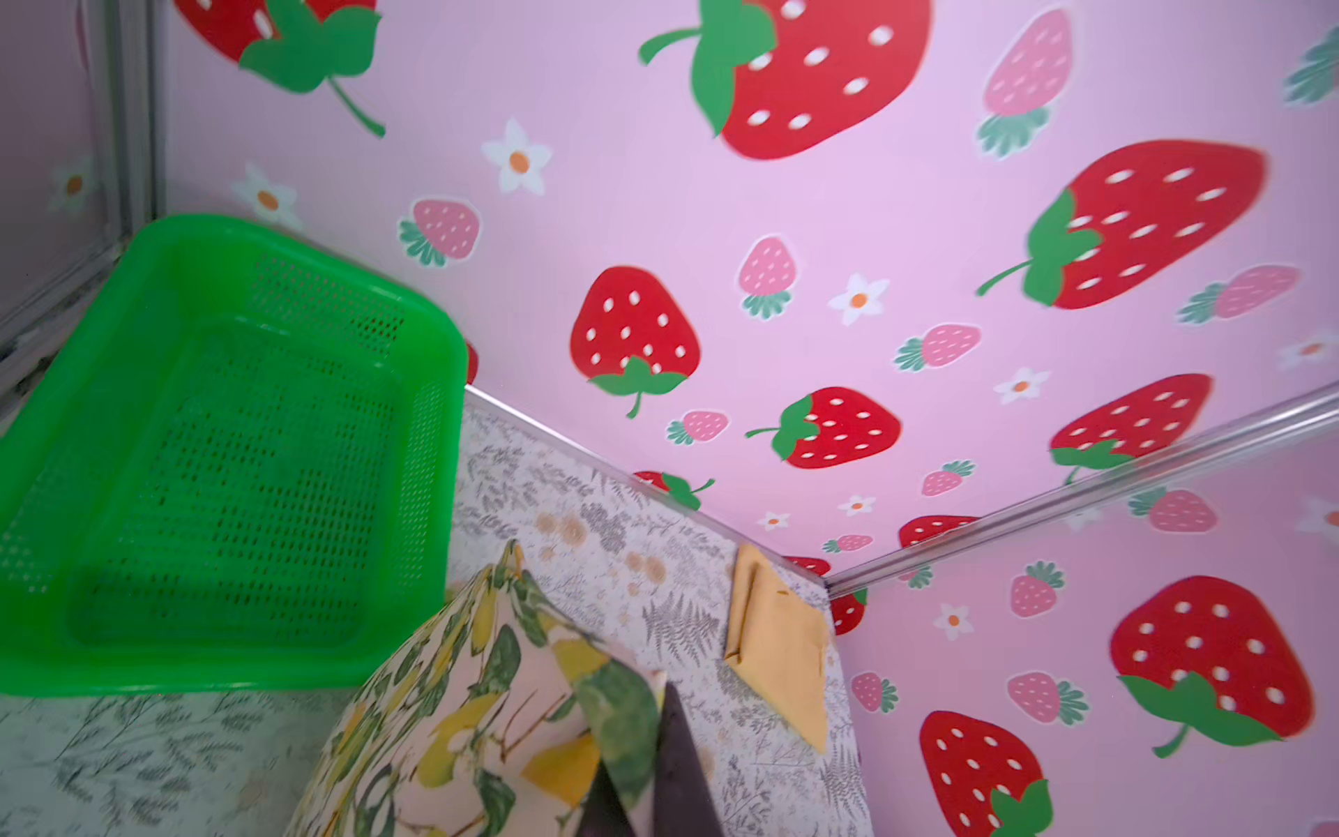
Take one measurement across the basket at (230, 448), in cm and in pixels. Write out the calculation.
True size ≈ 37.2 cm
Opposite edges: (233, 220), (233, 688)
Size in the image = 688 − 220 = 468 px
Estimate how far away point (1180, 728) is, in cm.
57.8
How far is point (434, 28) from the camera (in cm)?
35.0
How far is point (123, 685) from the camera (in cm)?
26.8
